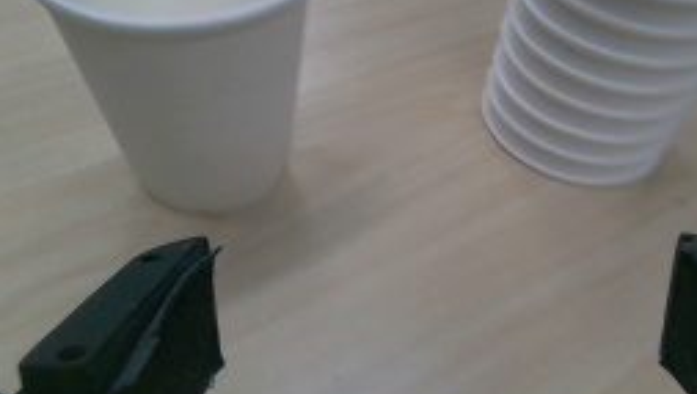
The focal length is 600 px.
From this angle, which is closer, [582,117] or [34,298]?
[34,298]

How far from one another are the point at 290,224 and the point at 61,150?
0.102 meters

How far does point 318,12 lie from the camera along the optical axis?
33.5 centimetres

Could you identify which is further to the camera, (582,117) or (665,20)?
(582,117)

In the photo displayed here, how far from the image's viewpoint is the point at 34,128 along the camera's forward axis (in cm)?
26.0

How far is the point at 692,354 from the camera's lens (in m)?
0.085

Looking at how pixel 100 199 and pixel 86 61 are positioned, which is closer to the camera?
pixel 86 61

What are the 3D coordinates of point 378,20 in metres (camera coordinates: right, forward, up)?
(0.017, 0.334, 0.097)

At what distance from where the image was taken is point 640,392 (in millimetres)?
194

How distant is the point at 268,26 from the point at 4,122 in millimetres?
151

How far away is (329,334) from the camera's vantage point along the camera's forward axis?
0.666ft

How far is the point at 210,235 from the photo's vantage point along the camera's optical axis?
0.228 meters

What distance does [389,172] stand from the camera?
0.257m

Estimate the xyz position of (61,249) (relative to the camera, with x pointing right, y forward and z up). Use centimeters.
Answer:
(-10.3, 22.0, -1.9)

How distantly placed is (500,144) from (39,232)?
0.193 meters

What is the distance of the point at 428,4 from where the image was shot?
1.145 feet

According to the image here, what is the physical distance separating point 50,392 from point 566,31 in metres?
0.209

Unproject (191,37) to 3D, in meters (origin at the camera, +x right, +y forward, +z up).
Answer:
(-0.042, 0.167, 0.043)

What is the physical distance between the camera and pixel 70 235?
0.736ft

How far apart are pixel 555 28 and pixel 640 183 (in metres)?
0.088

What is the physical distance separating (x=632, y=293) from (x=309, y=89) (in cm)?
16.9

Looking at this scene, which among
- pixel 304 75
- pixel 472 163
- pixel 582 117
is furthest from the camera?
pixel 304 75

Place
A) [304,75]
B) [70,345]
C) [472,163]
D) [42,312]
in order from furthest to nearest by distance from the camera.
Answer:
[304,75], [472,163], [42,312], [70,345]
